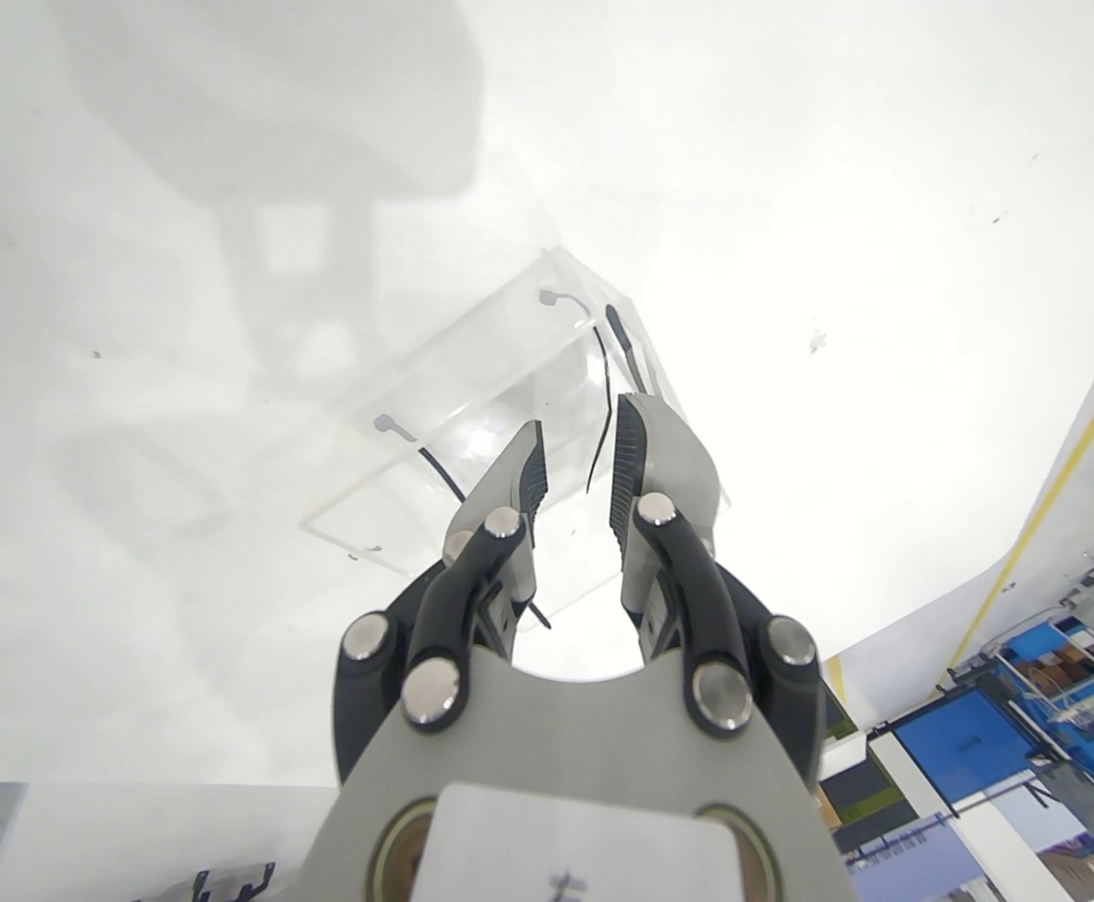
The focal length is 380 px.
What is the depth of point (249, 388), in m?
0.11
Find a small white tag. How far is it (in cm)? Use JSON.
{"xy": [496, 844], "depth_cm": 4.5}
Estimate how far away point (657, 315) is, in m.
0.13
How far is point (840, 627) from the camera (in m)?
0.39
